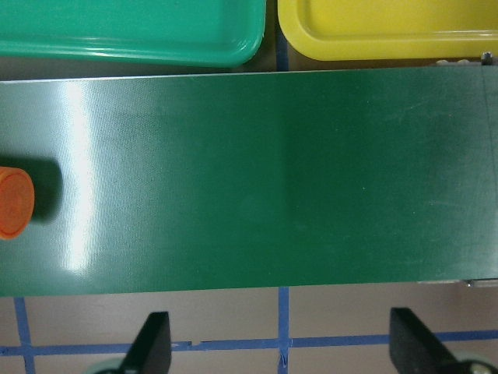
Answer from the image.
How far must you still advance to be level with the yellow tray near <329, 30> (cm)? The approach-axis offset between the TCP and the yellow tray near <329, 30> is 15.5 centimetres.
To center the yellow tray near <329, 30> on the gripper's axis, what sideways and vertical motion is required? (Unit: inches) Aligning the claw with the yellow tray near <329, 30> in the end effector's frame takes 2.0 inches right and 6.7 inches up.
